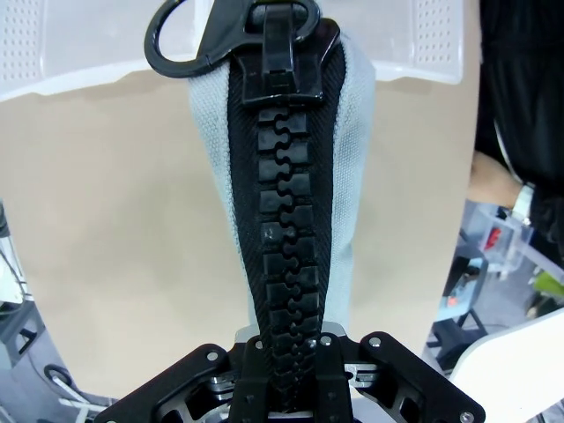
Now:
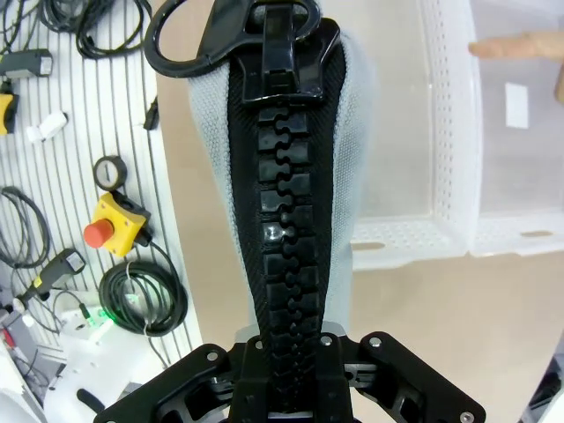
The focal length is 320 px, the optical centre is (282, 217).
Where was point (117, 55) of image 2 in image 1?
out of view
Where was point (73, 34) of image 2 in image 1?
out of view
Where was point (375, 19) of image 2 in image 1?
out of view
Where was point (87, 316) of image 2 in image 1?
out of view
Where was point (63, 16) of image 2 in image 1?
out of view
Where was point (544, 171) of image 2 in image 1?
[372, 13]
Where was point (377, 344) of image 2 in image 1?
on the gripper
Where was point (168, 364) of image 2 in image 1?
[19, 276]
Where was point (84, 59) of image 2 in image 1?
out of view
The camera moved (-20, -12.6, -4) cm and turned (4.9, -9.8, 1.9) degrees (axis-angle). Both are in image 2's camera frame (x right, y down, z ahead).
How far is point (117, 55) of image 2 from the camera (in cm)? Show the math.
In image 1: out of view, so can't triangulate
Estimated depth ≈ 42.2 cm
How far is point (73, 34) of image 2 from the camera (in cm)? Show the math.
In image 1: out of view, so can't triangulate
Estimated depth ≈ 40.6 cm
